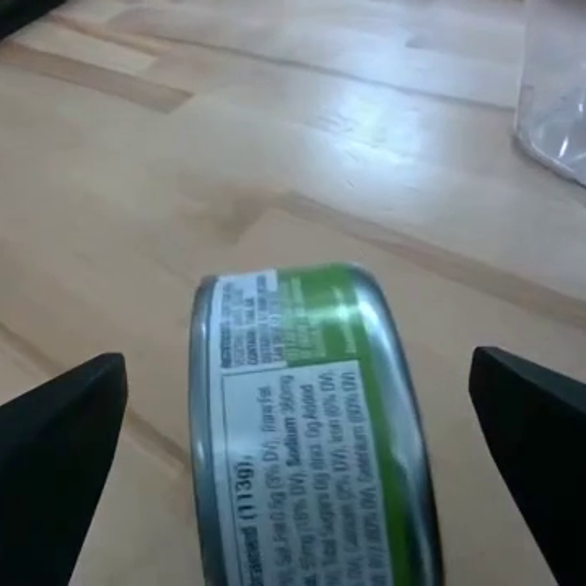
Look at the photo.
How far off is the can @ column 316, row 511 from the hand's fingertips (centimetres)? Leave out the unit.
3.4
